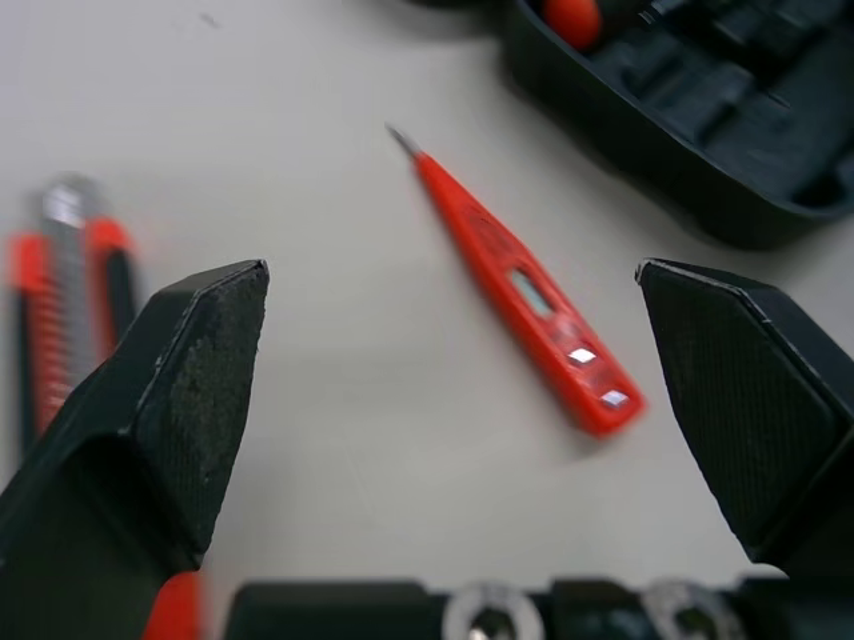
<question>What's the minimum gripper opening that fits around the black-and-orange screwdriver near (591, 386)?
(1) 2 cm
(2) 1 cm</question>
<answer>(1) 2 cm</answer>
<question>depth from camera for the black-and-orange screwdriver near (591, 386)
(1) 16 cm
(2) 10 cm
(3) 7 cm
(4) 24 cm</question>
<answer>(1) 16 cm</answer>
